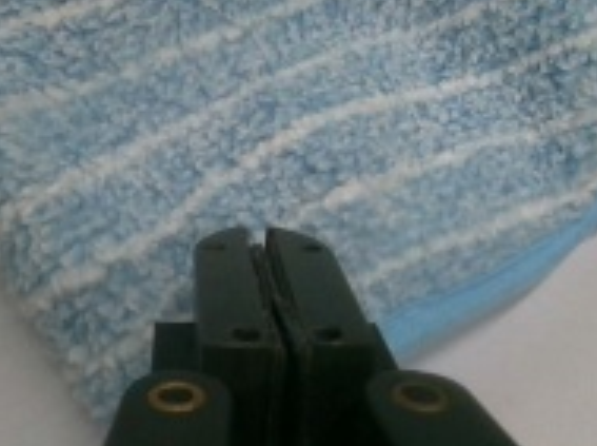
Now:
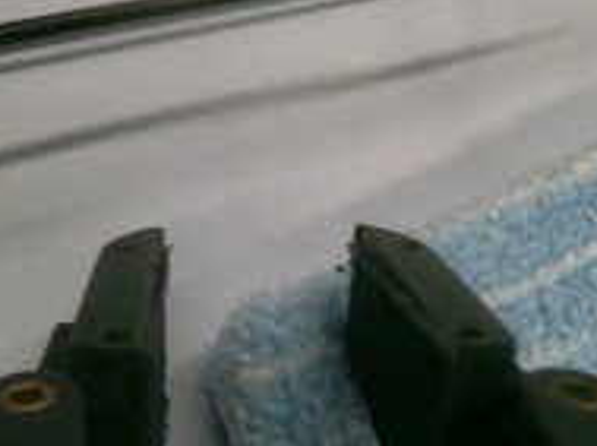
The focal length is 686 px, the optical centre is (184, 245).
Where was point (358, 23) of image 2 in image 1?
out of view
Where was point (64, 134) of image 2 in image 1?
out of view
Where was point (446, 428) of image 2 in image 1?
on the gripper
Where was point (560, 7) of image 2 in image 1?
out of view
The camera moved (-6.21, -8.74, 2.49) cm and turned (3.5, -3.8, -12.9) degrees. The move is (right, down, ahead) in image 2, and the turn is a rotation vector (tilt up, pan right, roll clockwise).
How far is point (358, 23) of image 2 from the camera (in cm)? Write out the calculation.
Match in image 1: out of view, so can't triangulate
Depth ≈ 15.8 cm
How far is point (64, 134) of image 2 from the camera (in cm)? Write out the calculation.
Match in image 1: out of view, so can't triangulate
Depth ≈ 13.0 cm
